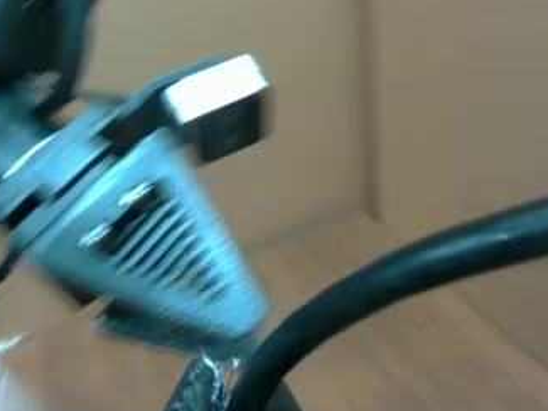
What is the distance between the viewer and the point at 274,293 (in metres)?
0.966

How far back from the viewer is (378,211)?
108.2 cm

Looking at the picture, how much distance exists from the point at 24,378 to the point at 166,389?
0.253 meters

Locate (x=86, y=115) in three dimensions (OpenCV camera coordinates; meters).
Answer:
(-0.074, -0.036, 0.212)

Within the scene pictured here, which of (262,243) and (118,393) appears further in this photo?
(262,243)

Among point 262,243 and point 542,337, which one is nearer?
point 542,337

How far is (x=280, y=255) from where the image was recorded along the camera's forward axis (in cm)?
105.8

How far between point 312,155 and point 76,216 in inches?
33.82

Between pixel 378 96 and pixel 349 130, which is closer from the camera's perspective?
pixel 378 96

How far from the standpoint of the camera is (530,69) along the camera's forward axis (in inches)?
24.49

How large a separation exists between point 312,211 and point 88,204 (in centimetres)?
91.2

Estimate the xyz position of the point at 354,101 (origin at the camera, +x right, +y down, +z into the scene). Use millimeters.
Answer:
(148, -191, 1010)

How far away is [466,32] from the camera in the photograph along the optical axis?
0.699m

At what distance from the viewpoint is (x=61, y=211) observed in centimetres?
19.5

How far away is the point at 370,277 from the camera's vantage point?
63 mm

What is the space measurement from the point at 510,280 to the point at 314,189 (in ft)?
1.355

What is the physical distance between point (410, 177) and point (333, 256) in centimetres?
21.0

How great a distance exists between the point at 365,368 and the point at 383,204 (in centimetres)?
35.1

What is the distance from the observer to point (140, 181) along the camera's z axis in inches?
7.97

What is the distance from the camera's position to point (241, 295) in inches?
7.77

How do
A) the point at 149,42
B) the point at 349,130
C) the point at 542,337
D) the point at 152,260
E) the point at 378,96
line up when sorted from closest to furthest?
the point at 152,260 < the point at 542,337 < the point at 149,42 < the point at 378,96 < the point at 349,130

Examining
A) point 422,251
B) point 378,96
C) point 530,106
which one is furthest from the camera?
point 378,96

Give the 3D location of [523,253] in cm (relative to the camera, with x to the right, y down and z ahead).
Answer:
(2.5, 0.5, 5.5)
